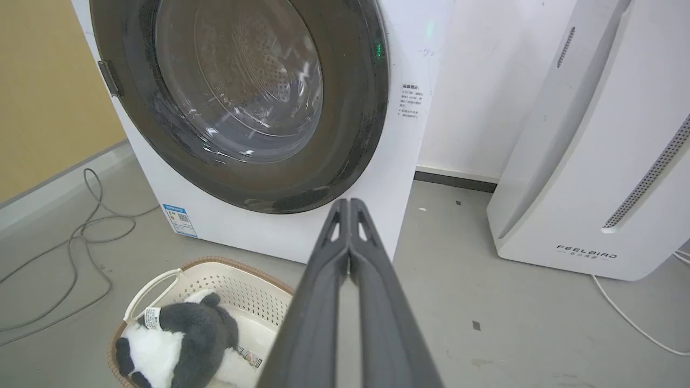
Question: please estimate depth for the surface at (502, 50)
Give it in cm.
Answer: 73.0 centimeters.

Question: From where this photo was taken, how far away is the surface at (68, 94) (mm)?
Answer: 875 millimeters.

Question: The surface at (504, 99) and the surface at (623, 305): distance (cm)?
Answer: 64.0 centimeters.

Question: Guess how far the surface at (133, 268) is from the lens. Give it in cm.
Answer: 69.1 centimeters.

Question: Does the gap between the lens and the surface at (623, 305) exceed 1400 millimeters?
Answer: No.

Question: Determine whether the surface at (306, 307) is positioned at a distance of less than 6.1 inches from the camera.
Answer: Yes.

